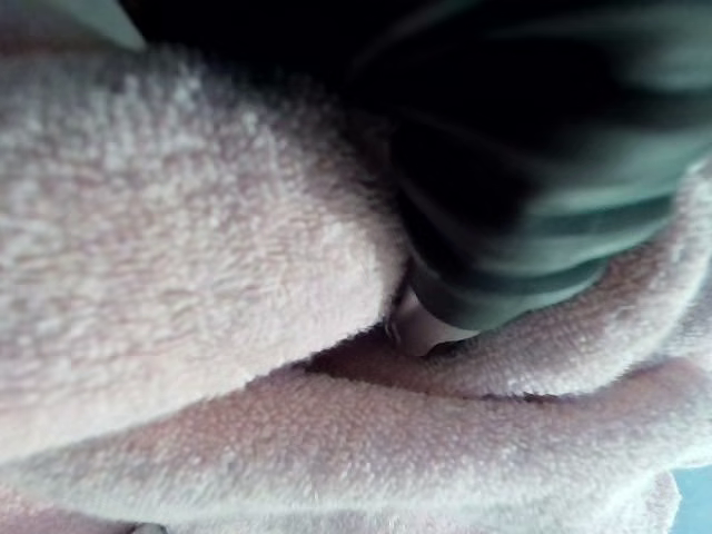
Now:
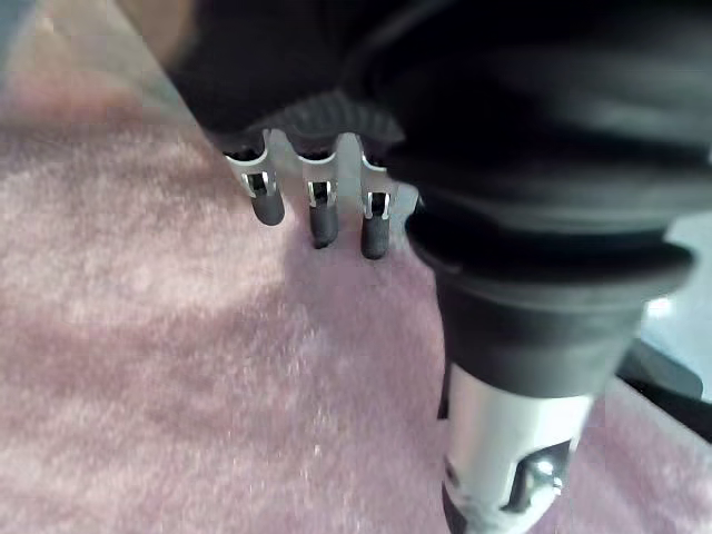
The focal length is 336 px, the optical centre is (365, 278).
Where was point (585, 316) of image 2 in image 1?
moved
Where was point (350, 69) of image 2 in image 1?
moved
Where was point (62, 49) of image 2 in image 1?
out of view
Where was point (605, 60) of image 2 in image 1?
on the gripper
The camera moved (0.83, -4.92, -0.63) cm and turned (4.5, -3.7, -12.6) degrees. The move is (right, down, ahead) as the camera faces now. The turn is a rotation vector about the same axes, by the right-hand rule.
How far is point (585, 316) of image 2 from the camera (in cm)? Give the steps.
Same point in image 1: it moved, so can't triangulate
Depth ~ 6.3 cm
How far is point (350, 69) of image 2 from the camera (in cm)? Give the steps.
Same point in image 1: it moved, so can't triangulate
Depth ~ 8.2 cm
